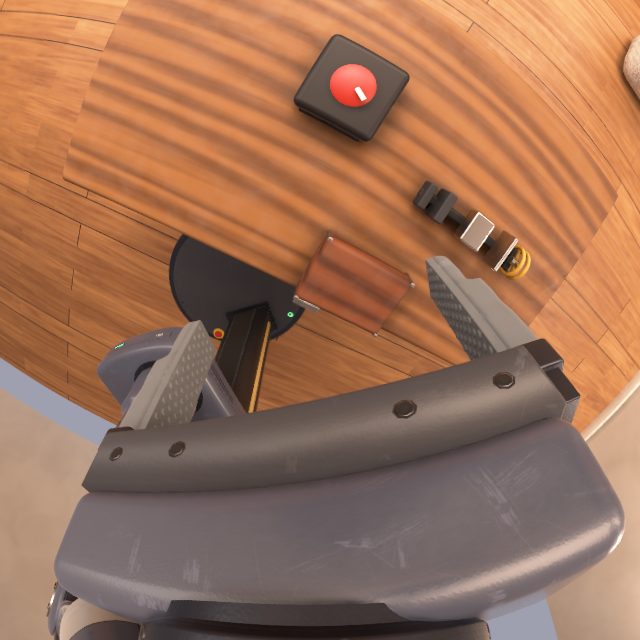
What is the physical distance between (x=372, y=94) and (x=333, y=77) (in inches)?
2.51

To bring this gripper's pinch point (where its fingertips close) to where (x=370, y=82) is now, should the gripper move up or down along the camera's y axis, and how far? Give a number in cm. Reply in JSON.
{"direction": "up", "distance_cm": 34.6}

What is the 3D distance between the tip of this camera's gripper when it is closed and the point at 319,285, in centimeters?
43.0

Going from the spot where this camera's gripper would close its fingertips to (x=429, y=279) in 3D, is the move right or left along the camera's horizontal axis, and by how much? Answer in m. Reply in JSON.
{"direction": "right", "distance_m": 0.052}

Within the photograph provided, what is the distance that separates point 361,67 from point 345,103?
0.213ft

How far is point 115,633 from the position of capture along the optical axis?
8.4 cm

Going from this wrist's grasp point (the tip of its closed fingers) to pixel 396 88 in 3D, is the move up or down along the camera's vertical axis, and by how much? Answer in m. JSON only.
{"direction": "up", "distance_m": 0.347}

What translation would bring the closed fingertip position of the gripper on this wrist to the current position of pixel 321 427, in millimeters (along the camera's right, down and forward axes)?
(3, 27, -94)

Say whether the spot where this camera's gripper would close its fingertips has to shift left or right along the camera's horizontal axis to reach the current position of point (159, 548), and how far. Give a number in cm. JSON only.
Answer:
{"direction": "left", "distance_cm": 2.5}

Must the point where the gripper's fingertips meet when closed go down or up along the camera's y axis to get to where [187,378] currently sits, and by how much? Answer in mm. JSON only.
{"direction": "down", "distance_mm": 31}

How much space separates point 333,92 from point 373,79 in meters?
0.065

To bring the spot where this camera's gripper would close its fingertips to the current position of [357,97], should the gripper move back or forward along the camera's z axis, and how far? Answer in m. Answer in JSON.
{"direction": "forward", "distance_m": 0.257}

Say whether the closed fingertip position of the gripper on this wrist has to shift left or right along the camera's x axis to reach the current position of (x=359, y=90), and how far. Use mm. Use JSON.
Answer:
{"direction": "right", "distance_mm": 61}

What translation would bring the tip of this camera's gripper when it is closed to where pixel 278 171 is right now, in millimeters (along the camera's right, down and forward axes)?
(-68, -248, 369)

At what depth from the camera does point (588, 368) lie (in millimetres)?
1888

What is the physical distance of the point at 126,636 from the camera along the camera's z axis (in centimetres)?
8.4

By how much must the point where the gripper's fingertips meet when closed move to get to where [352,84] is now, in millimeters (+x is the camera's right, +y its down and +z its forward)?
(51, -340, 245)

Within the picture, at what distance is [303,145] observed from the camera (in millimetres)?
502

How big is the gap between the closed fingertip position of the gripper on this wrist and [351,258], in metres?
0.417

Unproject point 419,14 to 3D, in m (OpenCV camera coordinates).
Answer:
(0.168, -0.516, 0.372)
